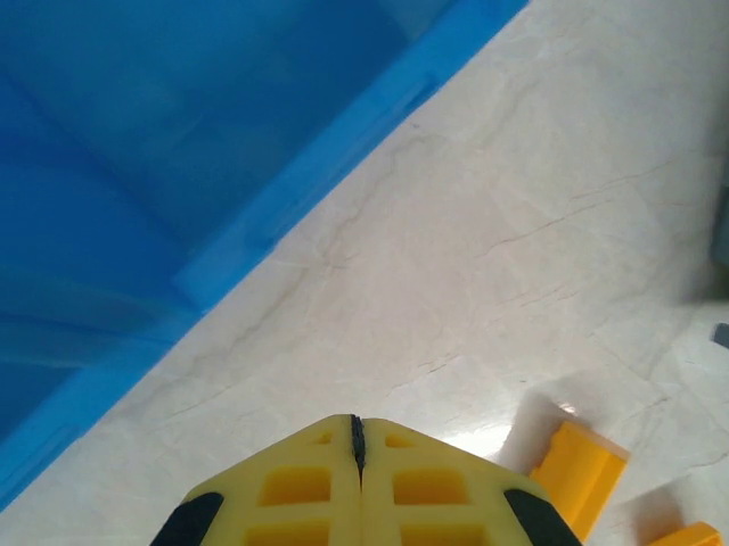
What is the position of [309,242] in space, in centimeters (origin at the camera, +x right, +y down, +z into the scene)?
(-2.1, -1.4, 19.2)

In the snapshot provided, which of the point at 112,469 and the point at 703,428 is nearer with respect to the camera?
the point at 112,469

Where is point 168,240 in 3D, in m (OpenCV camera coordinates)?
(-0.075, -0.013, 0.176)

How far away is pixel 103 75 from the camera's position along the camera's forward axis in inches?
6.62

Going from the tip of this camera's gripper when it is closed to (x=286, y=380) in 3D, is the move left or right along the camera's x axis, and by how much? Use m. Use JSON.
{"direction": "left", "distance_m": 0.033}

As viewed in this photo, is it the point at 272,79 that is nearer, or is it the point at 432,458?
the point at 432,458

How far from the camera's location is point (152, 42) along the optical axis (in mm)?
169

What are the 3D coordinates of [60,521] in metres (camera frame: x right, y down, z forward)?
(-0.130, 0.108, 0.193)

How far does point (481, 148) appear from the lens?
0.648ft

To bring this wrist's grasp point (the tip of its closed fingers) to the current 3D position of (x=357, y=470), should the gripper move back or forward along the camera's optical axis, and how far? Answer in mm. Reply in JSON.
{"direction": "back", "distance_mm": 24}

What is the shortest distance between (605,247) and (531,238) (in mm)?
39

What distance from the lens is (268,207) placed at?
0.14 meters

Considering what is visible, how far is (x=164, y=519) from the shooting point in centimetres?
20.0

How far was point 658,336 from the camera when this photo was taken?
0.23 meters

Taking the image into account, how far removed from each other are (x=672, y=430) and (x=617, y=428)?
0.03 metres

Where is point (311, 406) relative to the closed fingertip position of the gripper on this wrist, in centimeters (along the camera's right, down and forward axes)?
(-2.2, 2.5, 11.0)

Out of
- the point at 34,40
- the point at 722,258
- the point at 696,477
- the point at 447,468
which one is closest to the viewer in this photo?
the point at 447,468

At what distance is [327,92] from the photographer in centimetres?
18.2

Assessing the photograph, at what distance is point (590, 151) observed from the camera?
0.21 meters

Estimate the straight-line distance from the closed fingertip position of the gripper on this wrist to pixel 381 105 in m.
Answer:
0.10

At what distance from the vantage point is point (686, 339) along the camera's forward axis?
22.8cm

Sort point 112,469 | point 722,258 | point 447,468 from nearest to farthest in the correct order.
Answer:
point 447,468 → point 112,469 → point 722,258

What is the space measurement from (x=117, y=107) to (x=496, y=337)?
0.618 feet

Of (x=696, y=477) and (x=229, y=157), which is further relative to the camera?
(x=696, y=477)

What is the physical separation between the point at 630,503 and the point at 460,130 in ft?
0.71

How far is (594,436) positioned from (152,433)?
0.665 ft

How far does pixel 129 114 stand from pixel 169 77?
0.02 meters
